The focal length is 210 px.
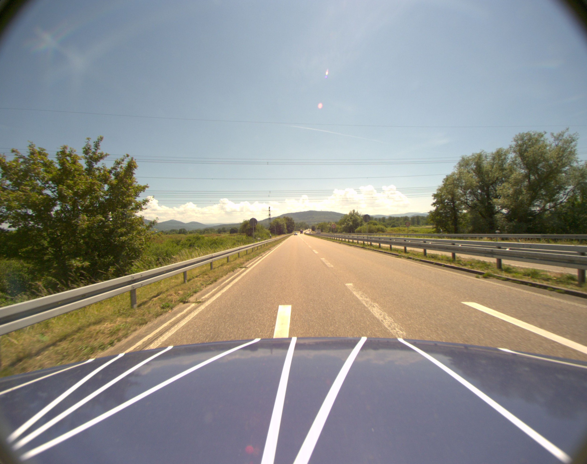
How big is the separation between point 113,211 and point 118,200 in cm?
55

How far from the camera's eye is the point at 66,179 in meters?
6.63

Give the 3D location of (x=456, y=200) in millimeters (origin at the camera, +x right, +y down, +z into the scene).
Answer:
(29367, -6151, 37437)

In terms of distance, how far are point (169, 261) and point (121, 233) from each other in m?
17.7

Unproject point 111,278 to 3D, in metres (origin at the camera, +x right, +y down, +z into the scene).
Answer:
(-6.24, 1.51, 7.03)

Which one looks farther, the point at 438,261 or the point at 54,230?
the point at 438,261

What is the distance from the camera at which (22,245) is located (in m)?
6.31

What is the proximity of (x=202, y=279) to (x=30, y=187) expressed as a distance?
22.1ft

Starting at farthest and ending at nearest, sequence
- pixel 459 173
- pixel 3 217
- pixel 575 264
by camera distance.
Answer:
1. pixel 459 173
2. pixel 3 217
3. pixel 575 264

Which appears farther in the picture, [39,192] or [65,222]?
[39,192]

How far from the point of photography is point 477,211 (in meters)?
30.3

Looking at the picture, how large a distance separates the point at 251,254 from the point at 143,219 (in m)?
6.83

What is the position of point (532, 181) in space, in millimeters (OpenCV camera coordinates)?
(30435, -6800, 26384)

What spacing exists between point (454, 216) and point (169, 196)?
58.6 meters

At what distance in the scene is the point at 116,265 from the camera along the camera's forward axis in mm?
7496

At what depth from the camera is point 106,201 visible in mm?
8211

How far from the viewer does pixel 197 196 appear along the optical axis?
157 feet

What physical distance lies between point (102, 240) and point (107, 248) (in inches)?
20.2

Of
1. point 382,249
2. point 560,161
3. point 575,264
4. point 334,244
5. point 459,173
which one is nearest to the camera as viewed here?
point 575,264

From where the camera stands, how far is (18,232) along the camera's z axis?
6.19 metres

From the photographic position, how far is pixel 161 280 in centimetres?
511

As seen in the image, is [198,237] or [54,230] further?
[198,237]

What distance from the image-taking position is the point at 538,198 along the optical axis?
85.3ft
